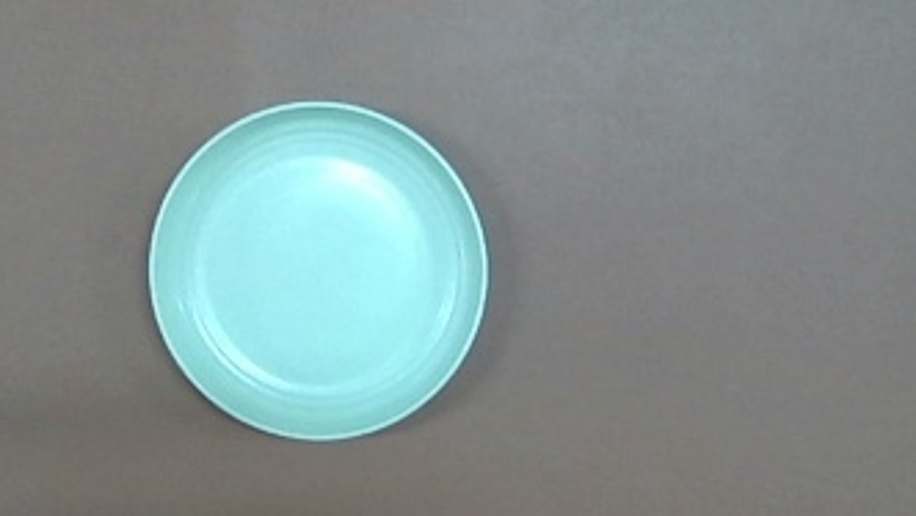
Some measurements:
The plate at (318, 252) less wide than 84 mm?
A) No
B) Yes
A
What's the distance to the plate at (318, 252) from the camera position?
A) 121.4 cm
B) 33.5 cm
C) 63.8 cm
C
